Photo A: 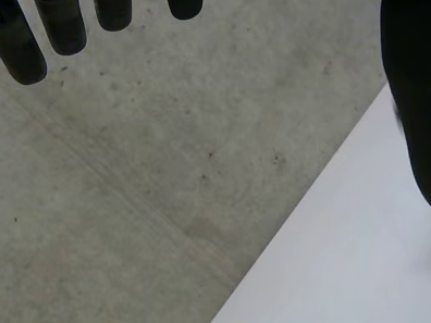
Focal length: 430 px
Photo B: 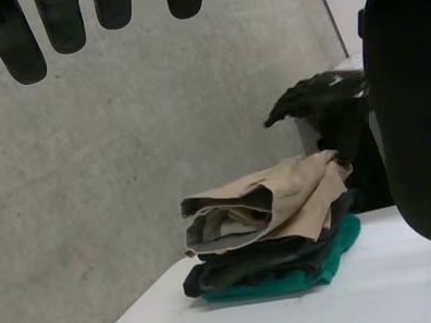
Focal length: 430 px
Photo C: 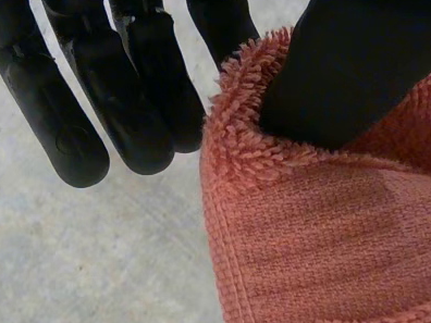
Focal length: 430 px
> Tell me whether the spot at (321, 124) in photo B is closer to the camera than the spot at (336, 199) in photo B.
No.
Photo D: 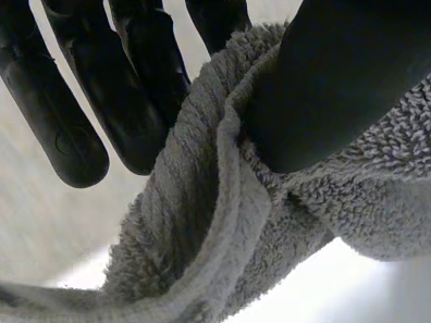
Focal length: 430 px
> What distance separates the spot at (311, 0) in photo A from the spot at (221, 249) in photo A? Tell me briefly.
Best guess: 49.9 centimeters.
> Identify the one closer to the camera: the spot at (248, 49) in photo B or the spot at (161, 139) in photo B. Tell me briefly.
the spot at (161, 139) in photo B
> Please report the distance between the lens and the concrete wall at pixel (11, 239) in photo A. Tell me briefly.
Estimated at 57.9 centimeters.
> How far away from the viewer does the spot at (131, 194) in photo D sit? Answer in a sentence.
Its depth is about 68.7 centimeters.
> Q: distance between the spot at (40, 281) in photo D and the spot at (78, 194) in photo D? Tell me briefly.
roughly 14.5 centimeters
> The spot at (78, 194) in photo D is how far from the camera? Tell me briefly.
Roughly 65.1 centimeters.
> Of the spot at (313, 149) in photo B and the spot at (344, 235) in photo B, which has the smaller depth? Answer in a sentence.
The spot at (344, 235) in photo B is closer.
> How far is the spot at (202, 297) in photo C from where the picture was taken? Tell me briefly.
64.2 centimeters.
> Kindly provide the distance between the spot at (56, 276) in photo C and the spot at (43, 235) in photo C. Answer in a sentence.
The distance is about 6.2 centimeters.
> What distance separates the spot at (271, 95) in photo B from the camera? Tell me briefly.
Roughly 162.9 centimeters from the viewpoint.
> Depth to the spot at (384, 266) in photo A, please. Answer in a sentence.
The camera is 39.4 centimeters from the spot at (384, 266) in photo A.
